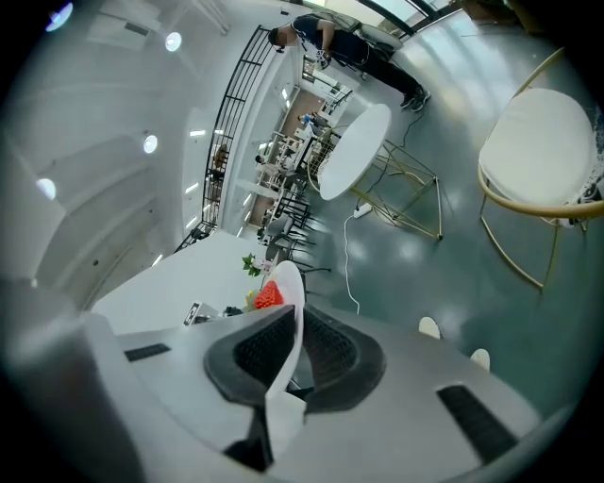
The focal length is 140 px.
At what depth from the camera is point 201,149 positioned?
4106 mm

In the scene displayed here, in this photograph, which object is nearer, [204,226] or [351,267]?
[351,267]

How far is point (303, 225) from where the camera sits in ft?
10.371

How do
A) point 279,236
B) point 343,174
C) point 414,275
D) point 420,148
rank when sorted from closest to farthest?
point 343,174
point 414,275
point 420,148
point 279,236

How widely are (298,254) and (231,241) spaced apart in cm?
212.7

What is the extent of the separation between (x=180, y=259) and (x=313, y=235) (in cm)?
302.8

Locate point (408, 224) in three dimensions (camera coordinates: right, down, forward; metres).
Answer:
(0.748, -0.098, 0.861)

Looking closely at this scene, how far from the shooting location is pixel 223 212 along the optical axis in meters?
5.315

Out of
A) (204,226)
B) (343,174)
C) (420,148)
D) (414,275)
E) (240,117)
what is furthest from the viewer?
(204,226)

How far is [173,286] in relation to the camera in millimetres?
2164

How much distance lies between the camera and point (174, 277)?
2298 millimetres

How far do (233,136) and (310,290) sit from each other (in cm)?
520.4

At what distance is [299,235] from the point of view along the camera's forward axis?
9.729 ft

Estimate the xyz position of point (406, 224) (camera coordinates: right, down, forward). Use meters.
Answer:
(0.751, -0.101, 0.884)

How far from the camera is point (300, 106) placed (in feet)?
15.213

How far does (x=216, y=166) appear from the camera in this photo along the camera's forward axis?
4.605 m

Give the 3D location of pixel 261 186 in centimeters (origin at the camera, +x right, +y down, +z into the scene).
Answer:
(-141.8, -190.4, 487.2)

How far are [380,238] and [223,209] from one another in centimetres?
574.0

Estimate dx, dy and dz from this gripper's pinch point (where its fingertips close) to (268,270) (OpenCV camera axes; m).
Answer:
(-0.323, 0.262, 1.292)

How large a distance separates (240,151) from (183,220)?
367.0 centimetres

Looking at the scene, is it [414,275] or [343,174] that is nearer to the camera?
[343,174]

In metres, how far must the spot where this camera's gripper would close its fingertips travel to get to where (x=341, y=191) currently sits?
0.494

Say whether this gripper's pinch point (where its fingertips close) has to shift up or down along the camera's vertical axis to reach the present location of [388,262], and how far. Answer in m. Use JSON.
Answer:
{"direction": "down", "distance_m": 0.120}

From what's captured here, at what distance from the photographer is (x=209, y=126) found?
3.705 m

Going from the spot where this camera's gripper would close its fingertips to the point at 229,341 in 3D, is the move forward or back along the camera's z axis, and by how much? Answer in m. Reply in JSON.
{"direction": "back", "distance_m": 0.052}

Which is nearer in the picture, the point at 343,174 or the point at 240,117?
the point at 343,174

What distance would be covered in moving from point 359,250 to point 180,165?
235.53 inches
